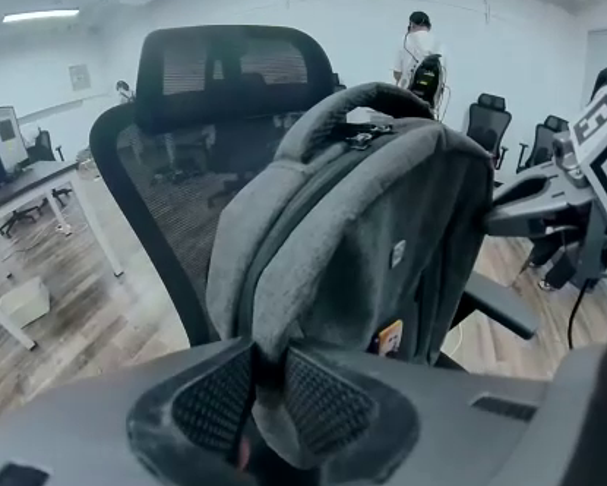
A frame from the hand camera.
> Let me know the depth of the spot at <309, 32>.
Roughly 7.3 ft.
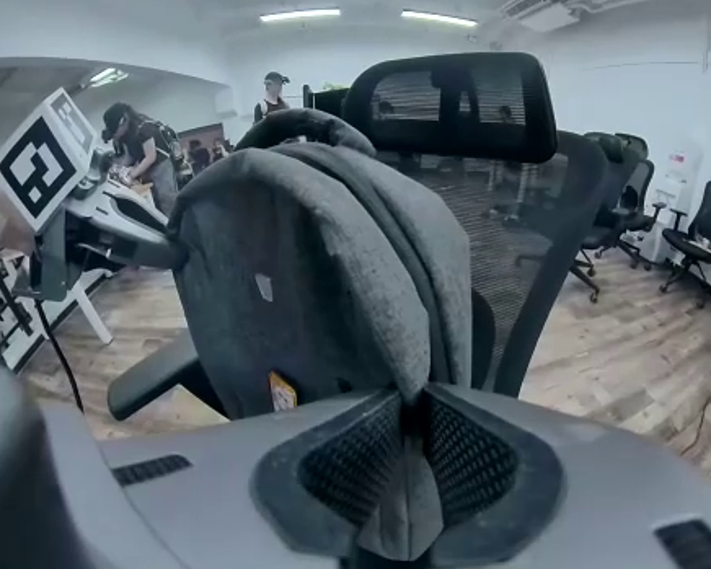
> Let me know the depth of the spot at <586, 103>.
Roughly 6.3 ft.
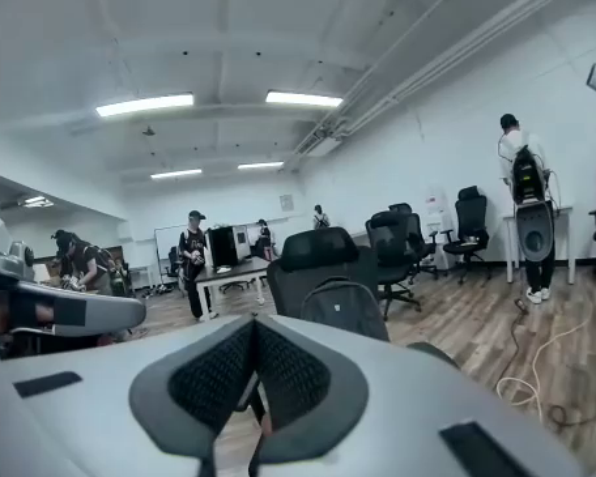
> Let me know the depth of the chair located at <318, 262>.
Roughly 3.2 ft.
